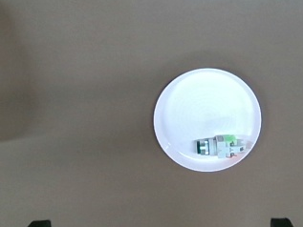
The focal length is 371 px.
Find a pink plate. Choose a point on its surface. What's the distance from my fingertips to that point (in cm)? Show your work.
Where the fingertips would meet: at (161, 226), depth ≈ 16.4 cm
Pink plate: at (193, 110), depth ≈ 64.5 cm
Ahead = object depth - fingertip depth = 64.5 - 16.4 = 48.1 cm
Right of the fingertips ≈ 2.4 cm
Down from the fingertips ≈ -2.8 cm
Straight-line distance = sqrt(ahead^2 + right^2 + down^2) = sqrt(48.1^2 + 2.4^2 + (-2.8)^2) = 48.2 cm
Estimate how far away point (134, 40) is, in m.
0.629
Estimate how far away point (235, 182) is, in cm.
67.6
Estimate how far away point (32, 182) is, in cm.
68.5
